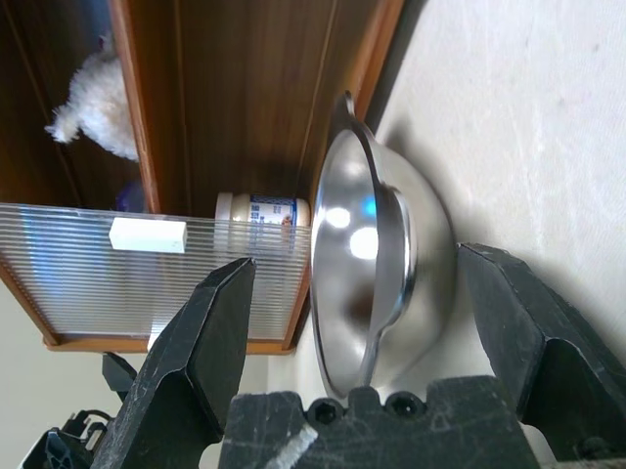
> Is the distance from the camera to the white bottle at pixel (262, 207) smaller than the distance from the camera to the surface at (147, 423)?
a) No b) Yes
a
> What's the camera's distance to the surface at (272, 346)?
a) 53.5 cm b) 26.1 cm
a
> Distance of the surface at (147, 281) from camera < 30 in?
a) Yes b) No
a
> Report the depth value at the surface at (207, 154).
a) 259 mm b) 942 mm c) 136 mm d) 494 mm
d
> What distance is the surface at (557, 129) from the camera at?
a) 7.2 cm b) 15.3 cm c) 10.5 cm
c
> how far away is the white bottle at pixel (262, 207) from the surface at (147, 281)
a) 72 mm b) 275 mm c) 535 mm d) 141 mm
d
